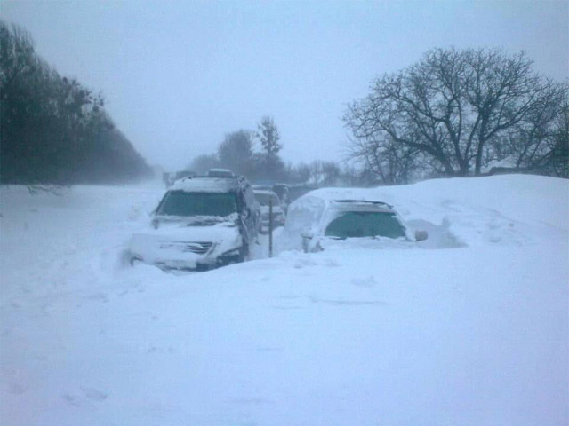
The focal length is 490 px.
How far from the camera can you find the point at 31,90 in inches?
462

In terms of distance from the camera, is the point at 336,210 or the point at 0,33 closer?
the point at 336,210

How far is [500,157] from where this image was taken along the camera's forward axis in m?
11.7

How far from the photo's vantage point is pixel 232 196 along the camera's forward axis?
31.5ft

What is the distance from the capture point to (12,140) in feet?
38.7

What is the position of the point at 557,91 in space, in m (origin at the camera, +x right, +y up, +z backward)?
(4.58, 2.03, -8.18)

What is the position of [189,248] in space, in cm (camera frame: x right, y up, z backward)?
(-147, -56, -761)

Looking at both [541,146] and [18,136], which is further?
[18,136]

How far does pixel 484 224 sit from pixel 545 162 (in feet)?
4.92

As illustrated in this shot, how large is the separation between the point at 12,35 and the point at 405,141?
14.2 meters

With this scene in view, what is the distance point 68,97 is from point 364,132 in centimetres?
1091

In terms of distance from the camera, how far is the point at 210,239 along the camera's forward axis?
7.77 m

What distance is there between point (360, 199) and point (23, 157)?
27.9 feet

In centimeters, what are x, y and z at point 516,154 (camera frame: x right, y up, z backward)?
(461, 116, -972)

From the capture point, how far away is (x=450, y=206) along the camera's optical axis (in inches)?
448

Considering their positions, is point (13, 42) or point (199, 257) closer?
point (199, 257)

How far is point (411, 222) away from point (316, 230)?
318 cm

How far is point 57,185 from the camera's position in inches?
543

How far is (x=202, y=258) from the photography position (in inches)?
298

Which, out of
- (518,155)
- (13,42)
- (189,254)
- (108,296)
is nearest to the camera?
(108,296)

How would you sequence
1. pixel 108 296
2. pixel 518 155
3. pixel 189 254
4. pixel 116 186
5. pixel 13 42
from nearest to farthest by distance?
pixel 108 296 → pixel 189 254 → pixel 518 155 → pixel 13 42 → pixel 116 186

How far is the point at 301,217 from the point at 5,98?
24.3ft

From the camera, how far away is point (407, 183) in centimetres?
2059
